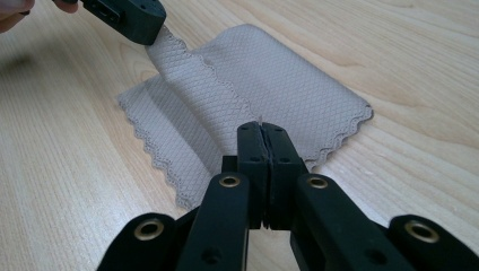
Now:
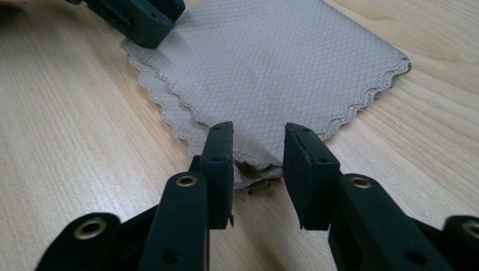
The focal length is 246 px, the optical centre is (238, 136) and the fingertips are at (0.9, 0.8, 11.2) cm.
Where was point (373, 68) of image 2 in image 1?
[341, 114]
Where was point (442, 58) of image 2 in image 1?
[404, 103]
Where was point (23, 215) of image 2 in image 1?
[21, 261]
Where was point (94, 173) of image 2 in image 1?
[85, 220]
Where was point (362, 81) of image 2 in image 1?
[331, 127]
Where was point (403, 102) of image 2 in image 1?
[366, 147]
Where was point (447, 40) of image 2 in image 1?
[410, 85]
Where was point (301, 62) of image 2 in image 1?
[277, 109]
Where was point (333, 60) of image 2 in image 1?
[306, 107]
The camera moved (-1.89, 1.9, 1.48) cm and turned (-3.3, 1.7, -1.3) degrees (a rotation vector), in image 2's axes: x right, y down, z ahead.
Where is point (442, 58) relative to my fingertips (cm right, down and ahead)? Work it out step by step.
Same point in image 1: (404, 103)
Lens distortion: small
With the camera's turn undone = (404, 103) rotated by (3.3, -1.7, 1.3) degrees = (396, 93)
Disparity in x = 396 - 442 = -46 px
Pixels from centre = 396 - 238 = 158 px
Depth = (focal length * move right - pixels from centre * move ahead) / disparity = (246 * (-1.89) - 158 * 1.48) / (-46) = (-464.94 - 233.84) / (-46) = -698.78 / (-46) = 15.2 cm
Right of the camera = (x - centre x) * depth / focal length = (442 - 238) * 15.2 / 246 = 12.6 cm
Down from the camera = (y - centre y) * depth / focal length = (58 - 136) * 15.2 / 246 = -4.8 cm
From the fingertips = (right, down, depth) - fingertips = (12.6, -4.8, 15.2) - (0.9, 0.8, 11.2) = (11.7, -5.6, 4.0) cm
Would closing now pinch that exact spot? no
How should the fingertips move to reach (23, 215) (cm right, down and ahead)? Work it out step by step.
Same point in image 1: (21, 261)
Lens distortion: small
With the camera's turn undone = (21, 261) rotated by (3.3, -1.7, 1.3) degrees = (11, 242)
Disparity in y = 242 - 215 = 27 px
Pixels from centre = 242 - 136 = 106 px
Depth = (focal length * move down - pixels from centre * move ahead) / disparity = (246 * 1.9 - 106 * 1.48) / 27 = (467.4 - 156.88) / 27 = 310.52 / 27 = 11.5 cm
Right of the camera = (x - centre x) * depth / focal length = (23 - 238) * 11.5 / 246 = -10.1 cm
Down from the camera = (y - centre y) * depth / focal length = (215 - 136) * 11.5 / 246 = 3.7 cm
From the fingertips = (right, down, depth) - fingertips = (-10.1, 3.7, 11.5) - (0.9, 0.8, 11.2) = (-11.0, 2.9, 0.3) cm
Would closing now pinch that exact spot? no
